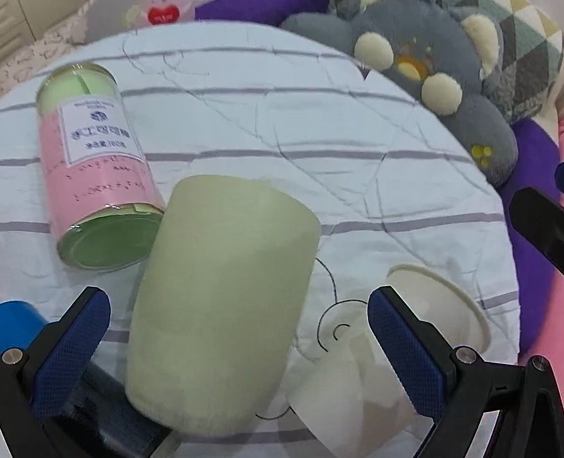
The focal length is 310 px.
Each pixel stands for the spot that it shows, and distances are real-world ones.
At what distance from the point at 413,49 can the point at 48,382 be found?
749 mm

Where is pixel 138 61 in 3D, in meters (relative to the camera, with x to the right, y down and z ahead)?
(-0.134, -0.160, 0.245)

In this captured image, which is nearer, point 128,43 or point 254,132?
point 254,132

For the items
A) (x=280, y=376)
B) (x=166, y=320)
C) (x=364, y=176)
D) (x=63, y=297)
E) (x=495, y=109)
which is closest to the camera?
(x=166, y=320)

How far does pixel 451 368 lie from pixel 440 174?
20.2 cm

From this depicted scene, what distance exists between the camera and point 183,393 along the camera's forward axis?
100 mm

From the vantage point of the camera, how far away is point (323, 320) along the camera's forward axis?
0.176 meters

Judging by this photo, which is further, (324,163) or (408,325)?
(324,163)

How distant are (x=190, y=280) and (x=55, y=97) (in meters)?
0.150

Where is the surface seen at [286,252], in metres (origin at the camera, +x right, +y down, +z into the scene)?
(0.002, 0.009, 0.125)

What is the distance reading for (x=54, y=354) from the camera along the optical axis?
0.063 meters

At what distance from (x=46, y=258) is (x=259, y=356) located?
0.512 feet

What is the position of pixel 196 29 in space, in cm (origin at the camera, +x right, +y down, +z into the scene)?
(-8.6, -21.2, 27.4)

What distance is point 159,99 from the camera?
0.748ft

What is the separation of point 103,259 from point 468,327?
18.6 centimetres

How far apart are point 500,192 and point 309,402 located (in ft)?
2.003

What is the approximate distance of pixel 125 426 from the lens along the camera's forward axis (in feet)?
0.321

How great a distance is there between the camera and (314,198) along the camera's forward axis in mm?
208

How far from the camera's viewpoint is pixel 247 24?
11.37 inches

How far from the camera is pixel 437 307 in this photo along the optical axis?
121mm

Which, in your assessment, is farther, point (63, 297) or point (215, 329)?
point (63, 297)

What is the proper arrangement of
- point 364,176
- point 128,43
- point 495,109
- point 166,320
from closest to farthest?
1. point 166,320
2. point 364,176
3. point 128,43
4. point 495,109

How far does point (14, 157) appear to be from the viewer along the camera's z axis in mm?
186
